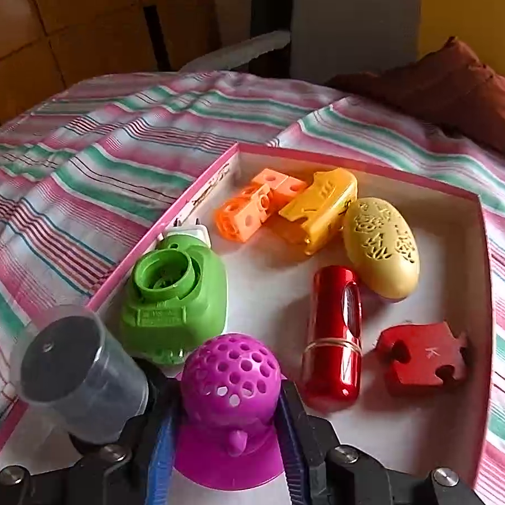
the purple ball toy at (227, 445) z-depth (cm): 9.5
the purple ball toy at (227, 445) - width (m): 0.026
